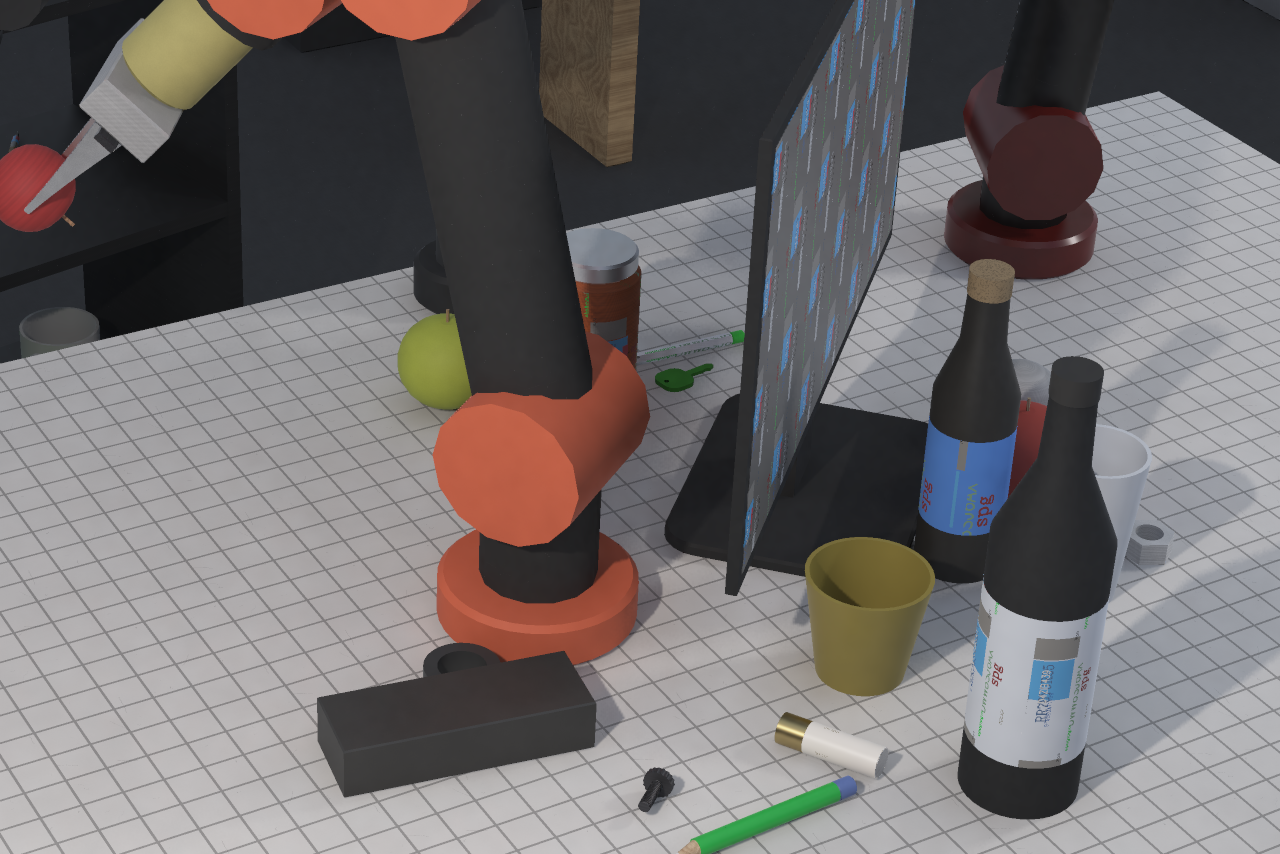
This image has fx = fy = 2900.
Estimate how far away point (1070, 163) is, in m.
2.348
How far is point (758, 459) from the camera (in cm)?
182.9
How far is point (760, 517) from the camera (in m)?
1.878
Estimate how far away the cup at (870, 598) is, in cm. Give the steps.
True size: about 10.4 cm
Endpoints: (870, 538), (870, 695)
Size in pixels = 695 - 538 = 157 px
Distance from the camera = focal length * true size / size in pixels = 2900 * 10.4 / 157 = 192.1 cm
